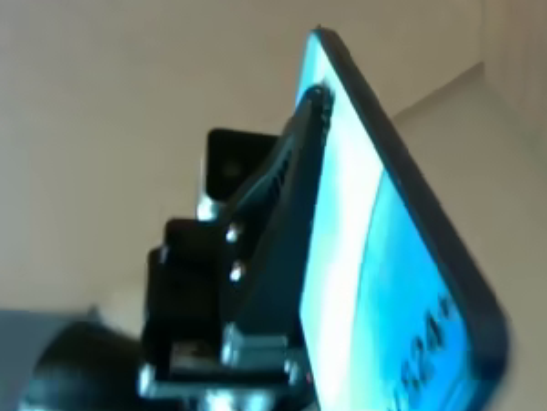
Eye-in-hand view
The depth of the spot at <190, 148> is 737 mm.
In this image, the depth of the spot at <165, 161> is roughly 737 mm.
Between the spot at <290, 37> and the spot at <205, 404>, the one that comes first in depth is the spot at <205, 404>.
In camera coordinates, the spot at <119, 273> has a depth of 952 mm.
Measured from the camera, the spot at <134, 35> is 538 mm away.
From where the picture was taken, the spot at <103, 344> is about 286 mm away.
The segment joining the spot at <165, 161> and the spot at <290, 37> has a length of 217 mm.
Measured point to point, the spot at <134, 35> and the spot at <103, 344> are 329 mm apart.
